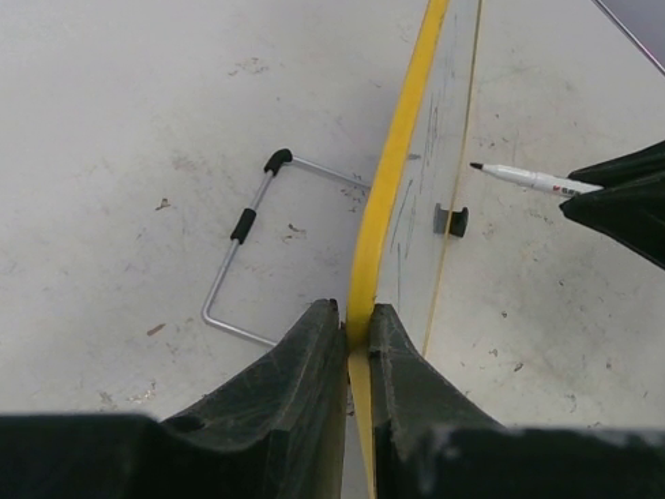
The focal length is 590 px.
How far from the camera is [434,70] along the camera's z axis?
0.171 metres

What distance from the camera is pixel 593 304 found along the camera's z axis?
52.3 centimetres

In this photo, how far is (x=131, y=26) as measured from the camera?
1.602 feet

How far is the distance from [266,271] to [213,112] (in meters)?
0.142

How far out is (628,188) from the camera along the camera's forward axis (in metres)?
0.291

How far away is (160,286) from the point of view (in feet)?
1.316

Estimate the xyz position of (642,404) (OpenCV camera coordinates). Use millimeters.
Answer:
(269, 134, 491)

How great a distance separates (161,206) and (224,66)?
148mm

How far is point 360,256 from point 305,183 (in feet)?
1.141

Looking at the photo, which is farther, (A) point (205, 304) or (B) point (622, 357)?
(B) point (622, 357)

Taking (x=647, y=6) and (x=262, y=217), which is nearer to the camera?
(x=262, y=217)

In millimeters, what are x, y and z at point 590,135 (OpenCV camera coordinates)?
(286, -126, 630)

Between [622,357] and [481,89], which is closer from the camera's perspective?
[622,357]

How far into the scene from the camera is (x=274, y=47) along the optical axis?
1.740 ft

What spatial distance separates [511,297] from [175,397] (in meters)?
0.283

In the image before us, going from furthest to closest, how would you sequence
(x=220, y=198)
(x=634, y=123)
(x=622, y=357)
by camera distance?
(x=634, y=123) → (x=622, y=357) → (x=220, y=198)

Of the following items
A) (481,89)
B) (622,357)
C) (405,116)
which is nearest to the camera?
(405,116)

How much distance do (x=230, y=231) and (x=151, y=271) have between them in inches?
2.50

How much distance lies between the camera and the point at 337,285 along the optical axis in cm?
44.4

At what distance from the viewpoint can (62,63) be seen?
45.3 cm

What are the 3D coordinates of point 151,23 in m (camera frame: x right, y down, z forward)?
(-0.148, -0.187, 0.497)

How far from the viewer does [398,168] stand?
0.466 feet

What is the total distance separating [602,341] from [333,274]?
10.03 inches
